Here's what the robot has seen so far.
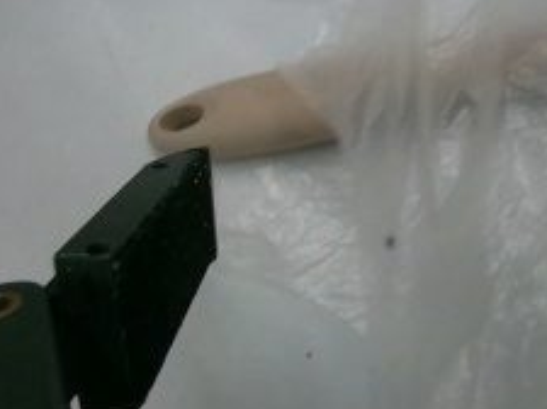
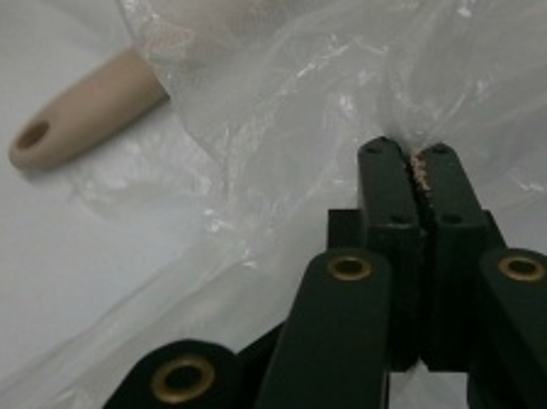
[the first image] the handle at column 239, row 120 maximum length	5 cm
